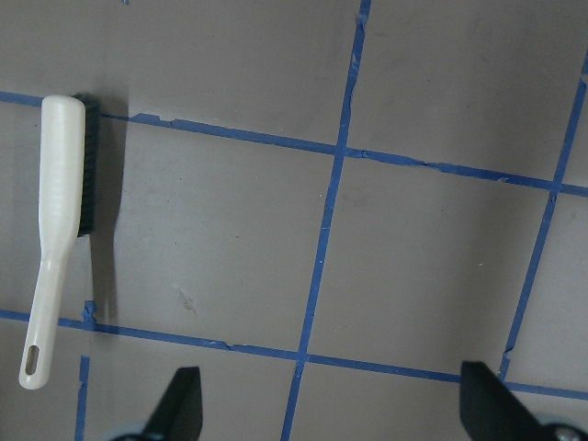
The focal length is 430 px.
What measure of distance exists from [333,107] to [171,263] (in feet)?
0.79

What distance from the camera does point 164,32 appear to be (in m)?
0.42

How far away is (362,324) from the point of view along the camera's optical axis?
488 millimetres

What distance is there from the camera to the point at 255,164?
0.45 meters

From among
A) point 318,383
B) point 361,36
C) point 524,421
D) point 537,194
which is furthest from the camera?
point 318,383

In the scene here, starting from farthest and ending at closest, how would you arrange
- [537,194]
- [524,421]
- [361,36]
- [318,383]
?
1. [318,383]
2. [537,194]
3. [361,36]
4. [524,421]

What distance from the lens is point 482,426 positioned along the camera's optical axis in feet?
0.42

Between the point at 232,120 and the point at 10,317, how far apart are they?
337mm

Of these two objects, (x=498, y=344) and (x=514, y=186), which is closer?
(x=514, y=186)

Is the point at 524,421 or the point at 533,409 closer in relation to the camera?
the point at 524,421

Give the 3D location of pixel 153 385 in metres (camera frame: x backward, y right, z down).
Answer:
(-0.500, -0.166, 0.193)

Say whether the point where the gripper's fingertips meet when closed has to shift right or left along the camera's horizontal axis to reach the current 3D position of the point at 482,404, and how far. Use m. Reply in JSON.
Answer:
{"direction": "right", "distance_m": 0.044}

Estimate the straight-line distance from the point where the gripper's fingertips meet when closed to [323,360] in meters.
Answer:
0.35

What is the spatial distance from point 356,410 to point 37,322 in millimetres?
361

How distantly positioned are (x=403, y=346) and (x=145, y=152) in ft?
1.18

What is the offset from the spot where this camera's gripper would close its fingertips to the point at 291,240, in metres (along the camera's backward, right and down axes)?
(-0.307, -0.016, -0.036)

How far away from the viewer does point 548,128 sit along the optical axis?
44.7 cm

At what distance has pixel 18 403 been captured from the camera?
503mm

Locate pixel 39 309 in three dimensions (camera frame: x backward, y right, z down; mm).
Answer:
(-409, -246, 85)

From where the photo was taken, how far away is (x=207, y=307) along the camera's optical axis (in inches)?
18.95

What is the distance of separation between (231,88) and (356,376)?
351 millimetres

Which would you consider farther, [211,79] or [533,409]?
[533,409]

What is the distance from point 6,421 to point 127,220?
29.5 centimetres

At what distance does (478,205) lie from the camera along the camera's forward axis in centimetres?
46.2

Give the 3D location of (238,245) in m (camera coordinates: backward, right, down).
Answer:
(-0.467, -0.063, 0.028)

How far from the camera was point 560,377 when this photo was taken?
19.94 inches

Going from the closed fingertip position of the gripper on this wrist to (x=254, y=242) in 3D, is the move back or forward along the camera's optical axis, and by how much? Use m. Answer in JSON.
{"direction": "forward", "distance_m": 0.307}
